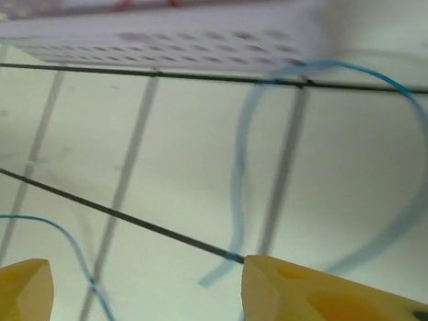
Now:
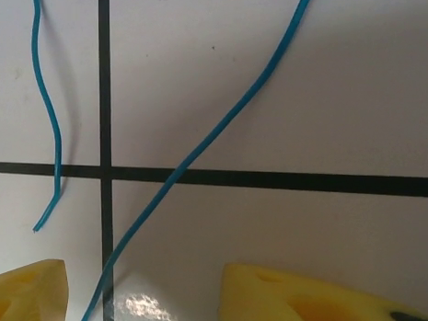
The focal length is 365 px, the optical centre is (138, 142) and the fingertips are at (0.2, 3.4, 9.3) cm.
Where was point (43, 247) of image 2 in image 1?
[209, 301]
